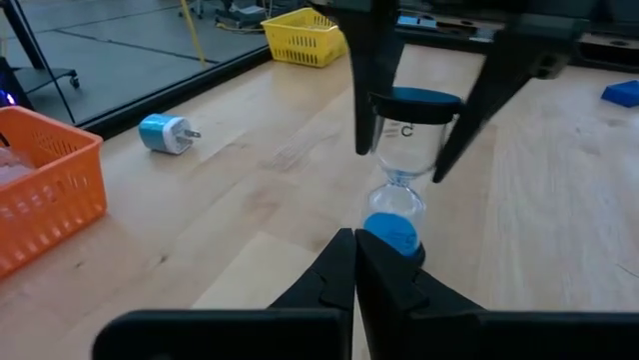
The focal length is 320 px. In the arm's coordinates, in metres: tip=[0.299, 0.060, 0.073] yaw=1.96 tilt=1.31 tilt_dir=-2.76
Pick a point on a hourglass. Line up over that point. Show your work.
Hourglass: pixel (401, 171)
Where the gripper would land: below the picture
Gap right in the picture ~ 0.030 m
Gap up in the picture ~ 0.057 m
Picture right, in the arm's axes = (cos(yaw), sin(yaw)) = (cos(1.96), sin(1.96)) = (-0.379, 0.925)
Picture up, in the arm's axes = (-sin(yaw), cos(yaw)) = (-0.925, -0.379)
Move = gap right * picture right + gap up * picture up = 0.030 * (-0.379, 0.925) + 0.057 * (-0.925, -0.379) = (-0.064, 0.006) m
New position = tip + move = (0.299, 0.060) + (-0.064, 0.006) = (0.235, 0.066) m
Length of the move = sqrt((-0.064)**2 + 0.006**2) = 0.064 m
Lined up already (within 0.02 m)? 0.064 >= 0.02, so no
